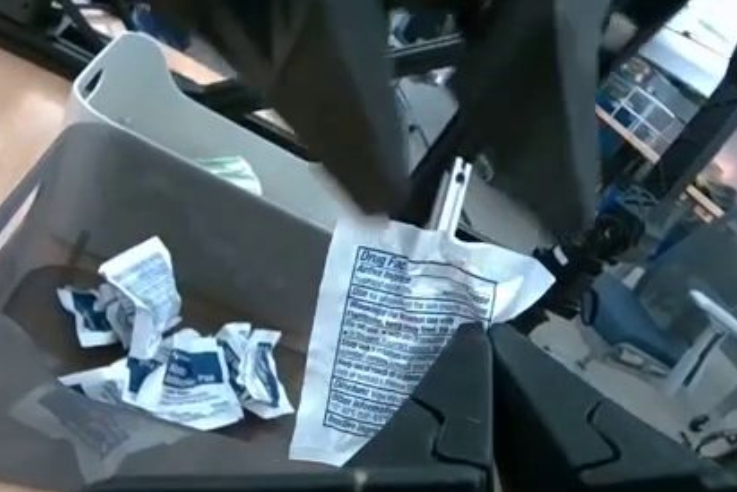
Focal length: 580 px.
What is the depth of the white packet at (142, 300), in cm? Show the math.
Actual size ≈ 5.1 cm
Edge pixels: (130, 248), (155, 355)
Apparent size = √((155 − 130)² + (355 − 248)²) = 110 px
Depth = focal length × actual size / apparent size = 580 × 5.1 / 110 = 26.9 cm
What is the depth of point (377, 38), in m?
0.100
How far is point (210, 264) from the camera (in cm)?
32.1
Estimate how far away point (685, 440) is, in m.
3.203
